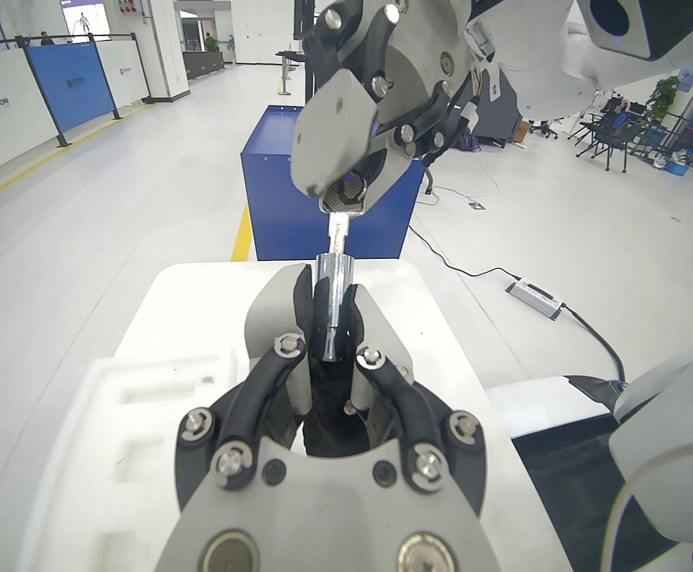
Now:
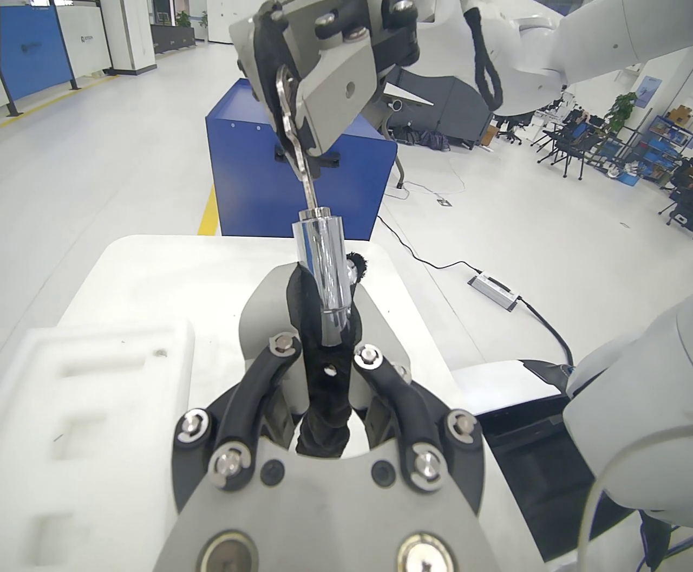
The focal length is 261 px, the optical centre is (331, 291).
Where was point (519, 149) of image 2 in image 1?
[555, 144]
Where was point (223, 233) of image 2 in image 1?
[258, 256]
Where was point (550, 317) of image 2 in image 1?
[598, 324]
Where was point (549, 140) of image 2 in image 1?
[587, 132]
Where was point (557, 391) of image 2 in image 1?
[606, 409]
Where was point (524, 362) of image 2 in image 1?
[570, 378]
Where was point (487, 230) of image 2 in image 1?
[525, 232]
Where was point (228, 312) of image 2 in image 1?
hidden
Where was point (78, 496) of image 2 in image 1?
[139, 517]
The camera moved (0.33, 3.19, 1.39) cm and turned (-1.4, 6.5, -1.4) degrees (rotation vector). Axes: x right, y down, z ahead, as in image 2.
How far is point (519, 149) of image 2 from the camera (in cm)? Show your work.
In image 1: (555, 144)
Lens distortion: too large to triangulate
Depth ≈ 502.4 cm
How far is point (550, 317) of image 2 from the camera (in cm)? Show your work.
In image 1: (598, 324)
Lens distortion: too large to triangulate
Depth ≈ 158.7 cm
